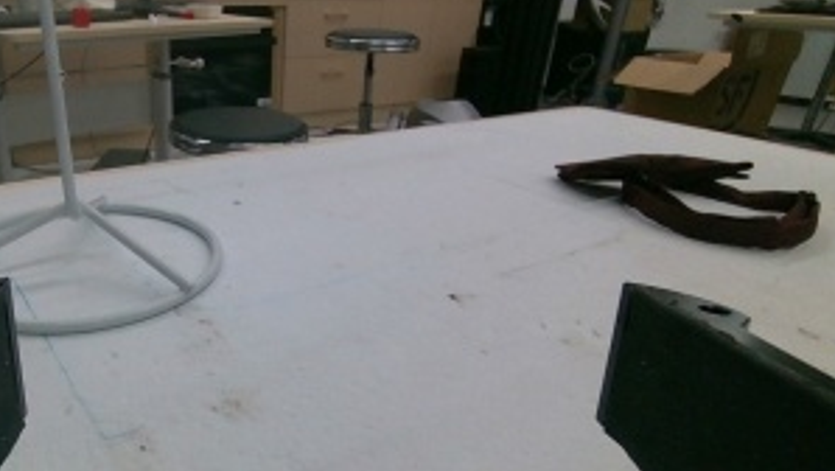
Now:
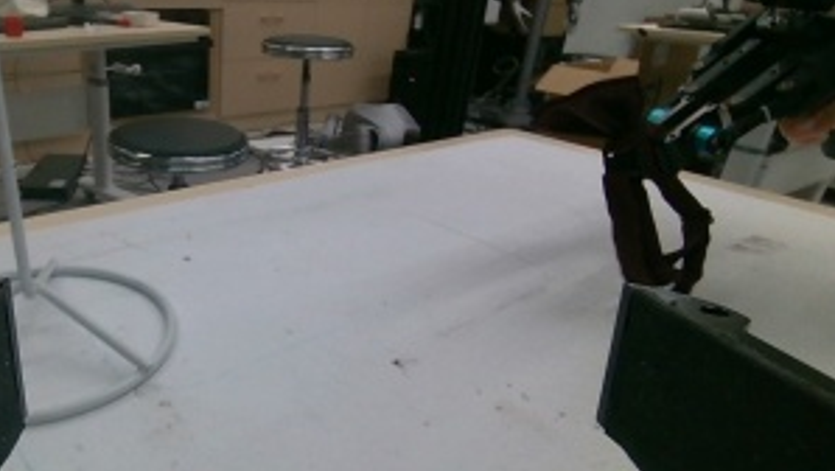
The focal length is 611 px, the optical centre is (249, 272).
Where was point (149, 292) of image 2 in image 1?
[197, 229]
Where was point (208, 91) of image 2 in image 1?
[271, 88]
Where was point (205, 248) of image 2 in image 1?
[256, 194]
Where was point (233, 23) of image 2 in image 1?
[297, 20]
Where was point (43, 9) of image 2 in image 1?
[111, 3]
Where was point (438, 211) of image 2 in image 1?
[503, 169]
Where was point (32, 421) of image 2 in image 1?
[70, 330]
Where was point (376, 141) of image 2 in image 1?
hidden
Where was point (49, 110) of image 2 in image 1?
[113, 103]
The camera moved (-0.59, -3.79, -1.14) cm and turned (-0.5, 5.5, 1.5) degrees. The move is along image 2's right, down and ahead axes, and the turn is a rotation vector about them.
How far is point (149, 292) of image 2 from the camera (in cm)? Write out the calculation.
Match in image 1: (197, 229)
Lens distortion: small
Corrected for the turn = (197, 229) rotated by (0.5, -5.5, -1.5) degrees = (136, 225)
Shift in y = 225 − 292 = -67 px
Pixels from centre = 225 − 272 = -47 px
Depth = (focal length × move down − pixels from centre × move ahead) ÷ shift = (611 × (-3.79) − (-47) × (-1.14)) ÷ (-67) = (-2315.69 − 53.58) ÷ (-67) = -2369.27 ÷ (-67) = 35.4 cm
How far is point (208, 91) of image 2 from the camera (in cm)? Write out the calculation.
Match in image 1: (271, 88)
Lens distortion: small
Corrected for the turn = (271, 88) rotated by (0.5, -5.5, -1.5) degrees = (207, 82)
Shift in y = 82 − 91 = -9 px, too small to triangulate
Estimated depth ≈ 310.9 cm
